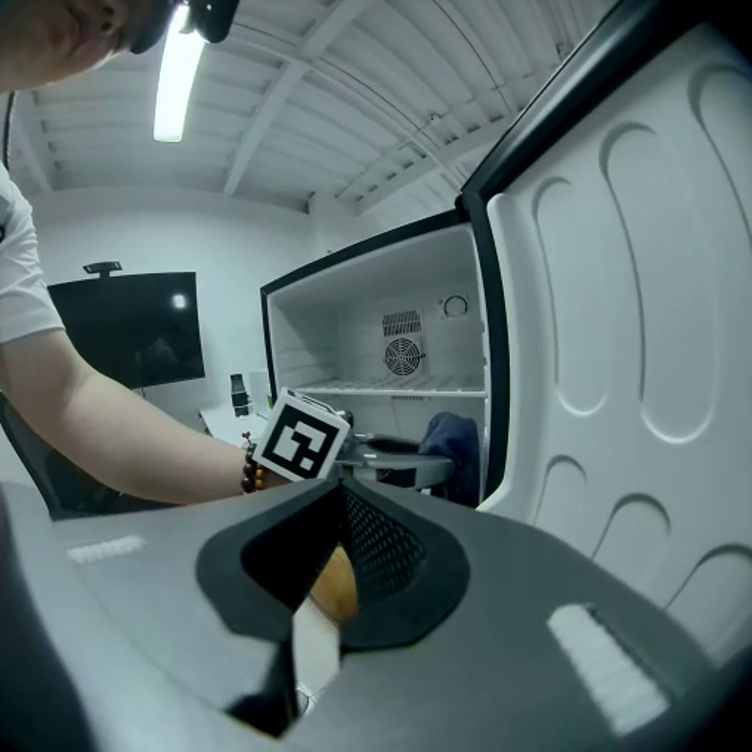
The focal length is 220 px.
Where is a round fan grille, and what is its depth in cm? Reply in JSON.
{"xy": [402, 356], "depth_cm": 48.0}
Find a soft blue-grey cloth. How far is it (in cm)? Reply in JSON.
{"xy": [451, 435], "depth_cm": 21.7}
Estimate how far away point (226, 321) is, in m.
1.764
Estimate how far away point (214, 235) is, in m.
1.682
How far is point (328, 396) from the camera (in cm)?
55.2
